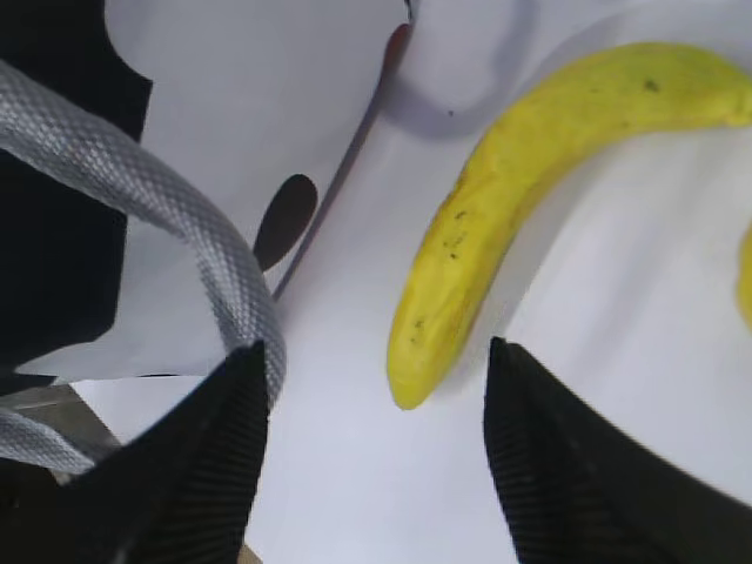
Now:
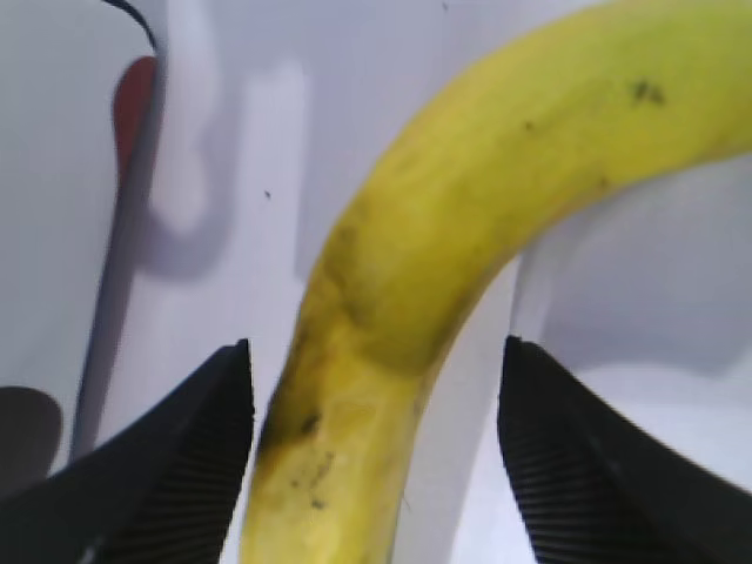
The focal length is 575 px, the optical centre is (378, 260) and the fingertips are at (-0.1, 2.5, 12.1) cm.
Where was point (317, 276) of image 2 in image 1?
[477, 152]
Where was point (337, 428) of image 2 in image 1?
[472, 221]
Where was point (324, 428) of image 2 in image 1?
[466, 219]
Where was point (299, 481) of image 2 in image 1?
[447, 242]
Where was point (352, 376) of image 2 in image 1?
[483, 199]
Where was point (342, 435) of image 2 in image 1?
[473, 224]
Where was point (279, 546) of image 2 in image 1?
[430, 274]
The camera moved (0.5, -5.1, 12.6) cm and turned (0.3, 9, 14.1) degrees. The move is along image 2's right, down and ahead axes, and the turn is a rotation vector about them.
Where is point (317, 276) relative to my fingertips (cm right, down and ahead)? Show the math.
Same point in image 1: (477, 152)
Lens distortion: small
With the camera's turn undone = (477, 152) rotated by (-0.3, -9, -14.1) degrees = (358, 147)
Disparity in y = 147 - 276 = -129 px
Pixels from centre = 147 - 260 = -113 px
Depth = (focal length * move down - pixels from centre * move ahead) / disparity = (575 * (-5.1) - (-113) * 12.6) / (-129) = (-2932.5 - (-1423.8)) / (-129) = -1508.7 / (-129) = 11.7 cm
Right of the camera = (x - centre x) * depth / focal length = (317 - 378) * 11.7 / 575 = -1.2 cm
Down from the camera = (y - centre y) * depth / focal length = (276 - 260) * 11.7 / 575 = 0.3 cm
Offset = (right, down, depth) - fingertips = (-1.2, 0.3, 11.7) - (-0.1, 2.5, 12.1) = (-1.1, -2.2, -0.4) cm
Between the fingers? no
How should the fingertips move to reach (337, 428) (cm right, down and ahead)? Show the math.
Same point in image 1: (472, 221)
Lens distortion: small
With the camera's turn undone = (472, 221) rotated by (-0.3, -9, -14.1) degrees = (370, 214)
Disparity in y = 214 - 428 = -214 px
Pixels from centre = 214 - 260 = -46 px
Depth = (focal length * move down - pixels from centre * move ahead) / disparity = (575 * (-5.1) - (-46) * 12.6) / (-214) = (-2932.5 - (-579.6)) / (-214) = -2352.9 / (-214) = 11.0 cm
Right of the camera = (x - centre x) * depth / focal length = (337 - 378) * 11.0 / 575 = -0.8 cm
Down from the camera = (y - centre y) * depth / focal length = (428 - 260) * 11.0 / 575 = 3.2 cm
Offset = (right, down, depth) - fingertips = (-0.8, 3.2, 11.0) - (-0.1, 2.5, 12.1) = (-0.7, 0.7, -1.1) cm
Between the fingers? yes
